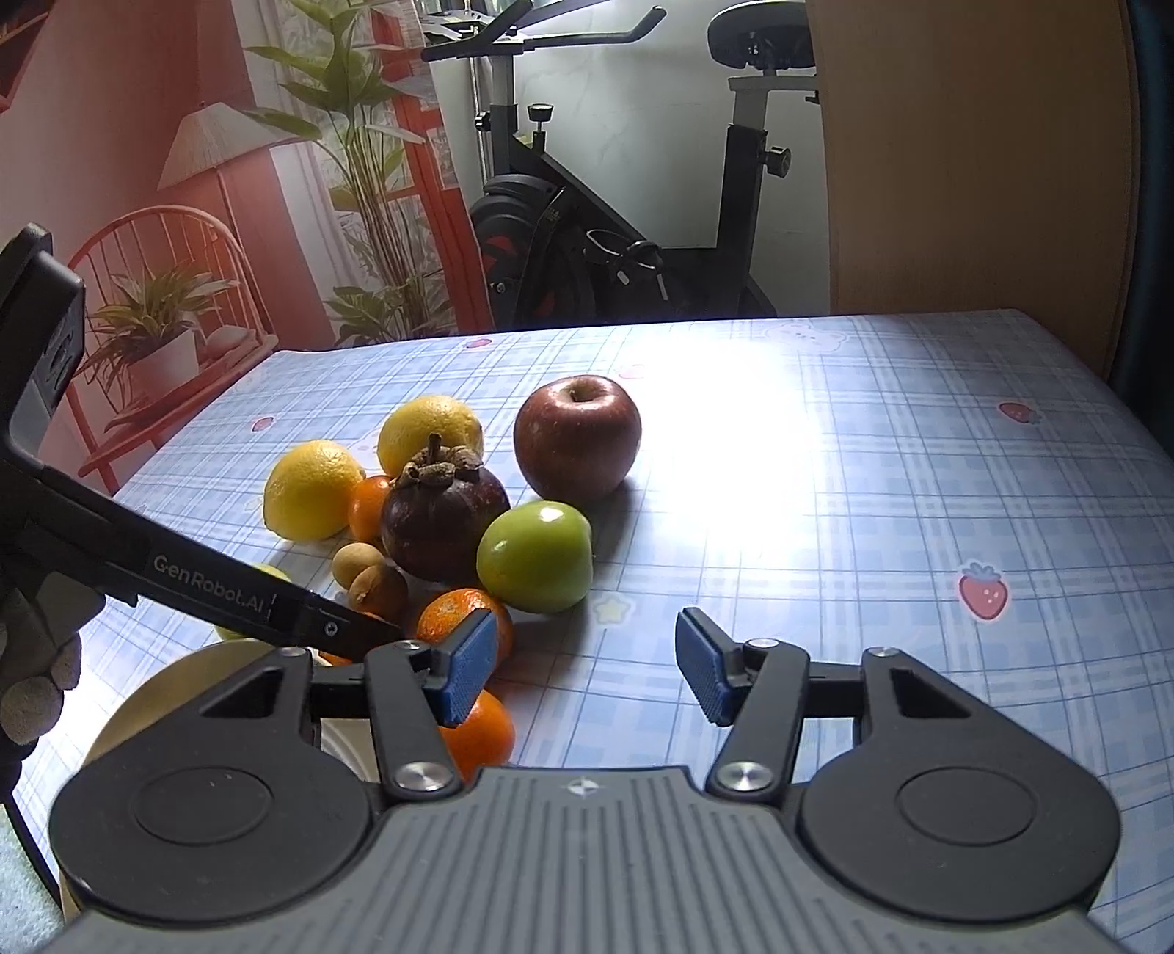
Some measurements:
camera to the glossy red apple distance pls
[metres] Roughly is fine. Number only.
0.26

Can you estimate how wide the glossy red apple actually is? [metres] Roughly is fine. Number only.
0.06

Of the lemon near (312, 481) and the exercise bike, which lies nearer to the camera?
lemon

